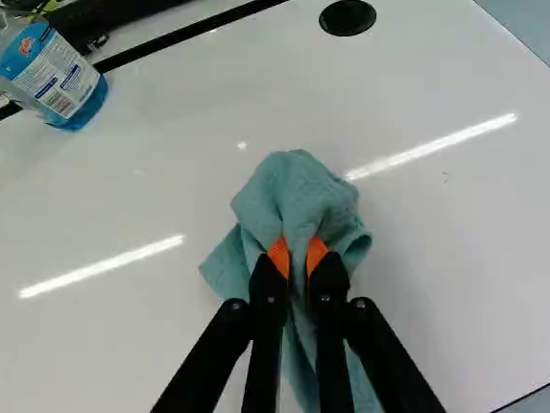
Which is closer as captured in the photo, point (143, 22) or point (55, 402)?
point (55, 402)

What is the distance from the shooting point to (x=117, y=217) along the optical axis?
306 millimetres

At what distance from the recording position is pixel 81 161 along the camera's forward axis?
0.353 meters

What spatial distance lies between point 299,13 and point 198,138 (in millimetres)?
278

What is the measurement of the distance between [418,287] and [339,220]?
0.415ft

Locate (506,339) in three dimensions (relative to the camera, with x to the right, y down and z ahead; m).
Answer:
(0.201, 0.116, 0.176)

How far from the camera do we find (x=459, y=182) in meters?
0.231

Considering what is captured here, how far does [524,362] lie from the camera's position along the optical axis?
16.8 centimetres

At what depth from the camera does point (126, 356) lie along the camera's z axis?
24.2 cm

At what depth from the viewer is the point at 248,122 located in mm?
319

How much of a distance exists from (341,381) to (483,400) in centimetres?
19.1

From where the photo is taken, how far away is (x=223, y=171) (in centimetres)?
29.9

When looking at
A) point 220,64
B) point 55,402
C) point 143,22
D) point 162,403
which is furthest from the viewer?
point 143,22

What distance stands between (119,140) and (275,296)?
354mm

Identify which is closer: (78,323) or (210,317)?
(210,317)

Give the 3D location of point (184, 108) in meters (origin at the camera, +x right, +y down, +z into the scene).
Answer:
(-0.132, -0.146, 0.351)

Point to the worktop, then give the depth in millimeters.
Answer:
[459, 264], 205 millimeters

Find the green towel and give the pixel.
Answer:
[297, 192]

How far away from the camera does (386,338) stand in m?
0.100
